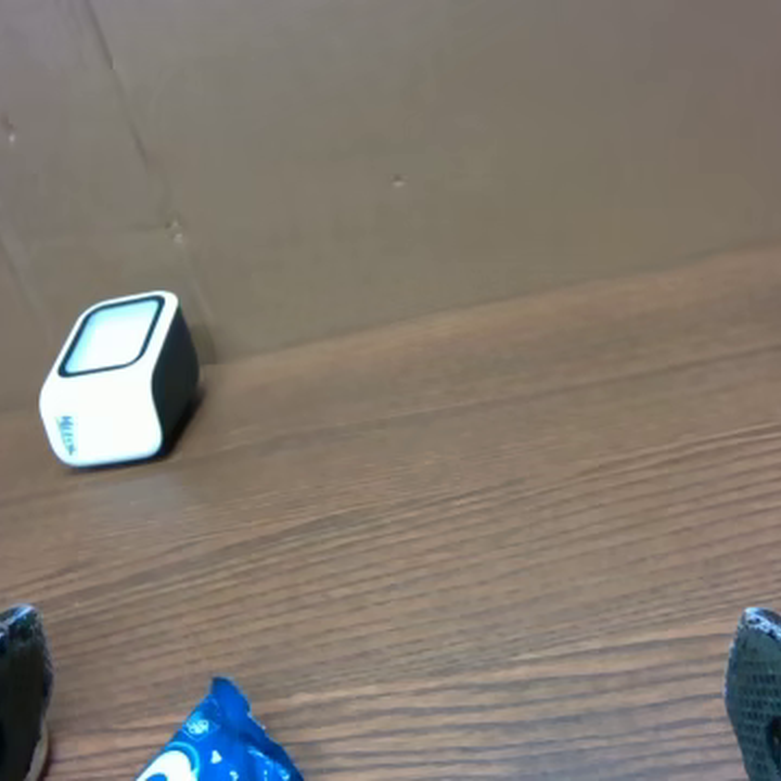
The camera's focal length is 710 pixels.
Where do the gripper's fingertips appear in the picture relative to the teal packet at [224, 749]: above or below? In the picture, the gripper's fingertips are above the teal packet at [224, 749].
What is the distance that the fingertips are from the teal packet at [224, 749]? Something like 18.6 cm.
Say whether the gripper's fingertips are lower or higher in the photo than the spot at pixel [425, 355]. In the photo, the gripper's fingertips appear lower than the spot at pixel [425, 355].
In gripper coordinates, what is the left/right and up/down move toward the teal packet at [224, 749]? Move 5.7 cm left and 14.7 cm down.
